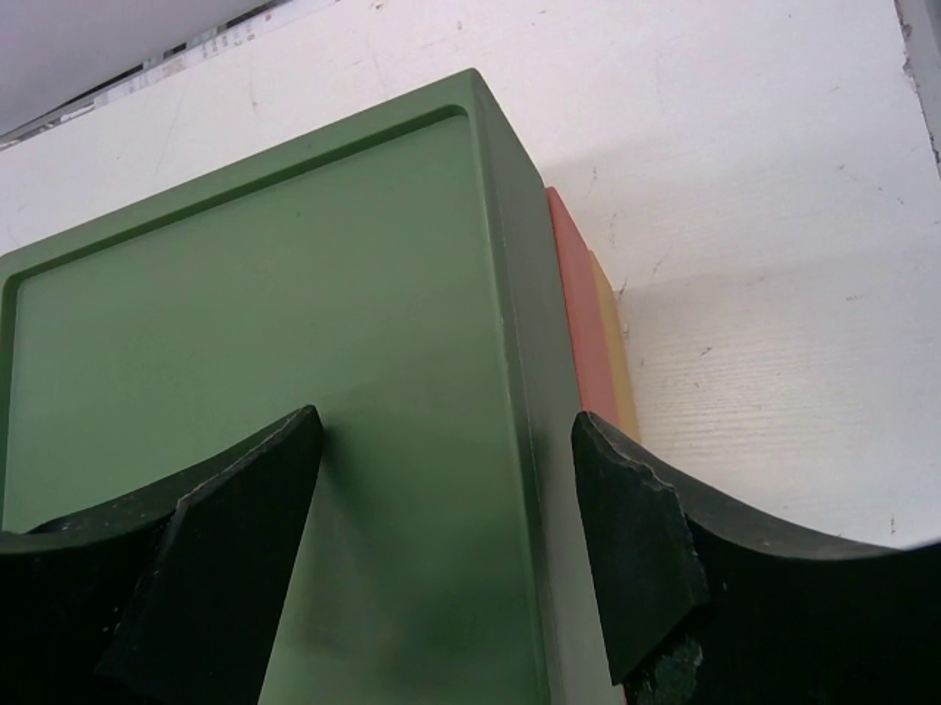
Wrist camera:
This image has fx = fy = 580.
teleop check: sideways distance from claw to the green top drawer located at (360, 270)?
About 2.3cm left.
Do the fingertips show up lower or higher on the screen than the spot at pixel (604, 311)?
The fingertips are lower in the picture.
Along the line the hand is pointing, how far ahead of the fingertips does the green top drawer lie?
Approx. 3.2cm.
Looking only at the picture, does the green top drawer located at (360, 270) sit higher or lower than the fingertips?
In the picture, the green top drawer located at (360, 270) appears higher than the fingertips.
